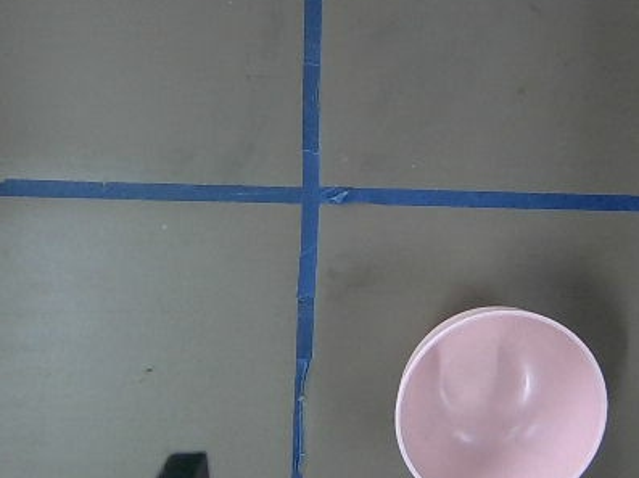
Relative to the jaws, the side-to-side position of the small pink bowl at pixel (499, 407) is 62 mm right.
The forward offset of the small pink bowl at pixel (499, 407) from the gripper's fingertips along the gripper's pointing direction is 297 mm.
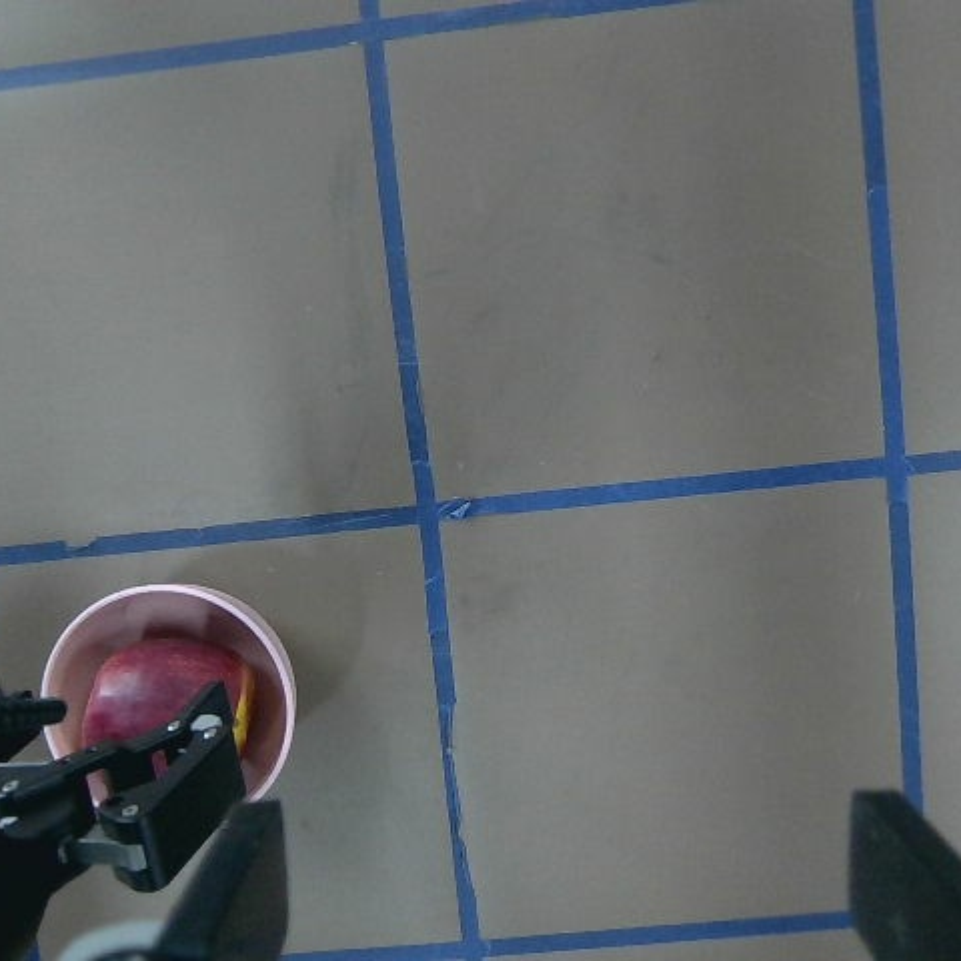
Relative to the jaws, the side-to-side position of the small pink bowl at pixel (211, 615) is 153 mm left.
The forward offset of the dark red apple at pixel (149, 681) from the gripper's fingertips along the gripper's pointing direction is 256 mm.
